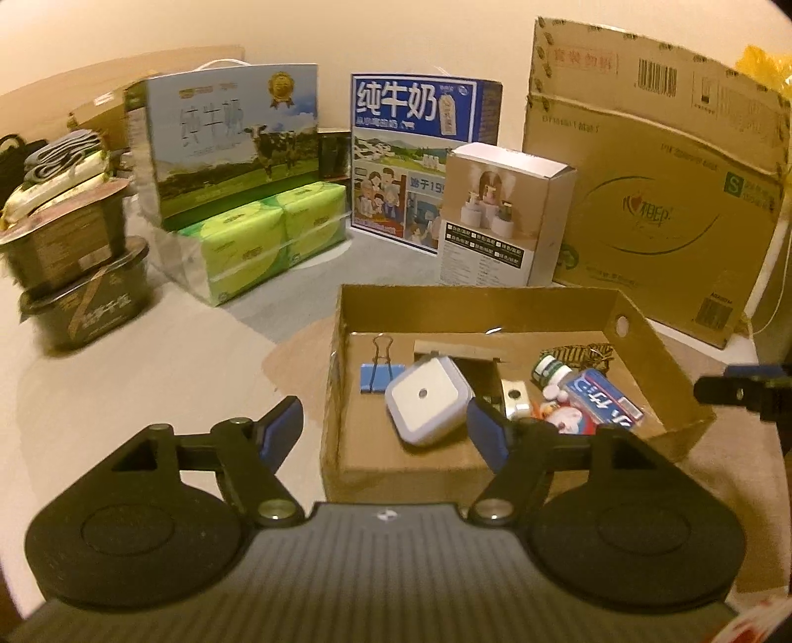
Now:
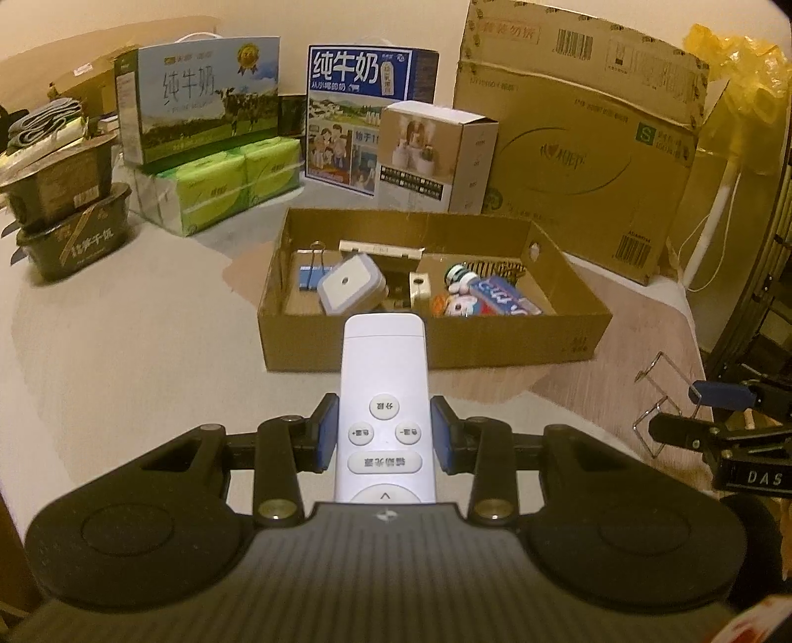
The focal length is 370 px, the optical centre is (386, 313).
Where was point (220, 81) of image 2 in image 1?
[249, 117]
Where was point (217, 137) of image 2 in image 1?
[248, 185]
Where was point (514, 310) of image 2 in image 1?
[615, 417]
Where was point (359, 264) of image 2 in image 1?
[440, 373]
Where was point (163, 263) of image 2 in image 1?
[190, 344]
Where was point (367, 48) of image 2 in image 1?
[421, 78]
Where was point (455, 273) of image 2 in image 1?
[545, 368]
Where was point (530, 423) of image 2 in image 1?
hidden
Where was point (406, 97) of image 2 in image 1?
[471, 138]
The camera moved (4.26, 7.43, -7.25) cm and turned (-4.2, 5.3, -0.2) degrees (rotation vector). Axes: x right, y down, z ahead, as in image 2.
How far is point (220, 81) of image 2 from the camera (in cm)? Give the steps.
In image 1: (249, 117)
Lens distortion: too large to triangulate
Estimated depth ~ 45.8 cm
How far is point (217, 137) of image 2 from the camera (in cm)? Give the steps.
In image 1: (248, 185)
Lens distortion: too large to triangulate
Estimated depth ~ 51.0 cm
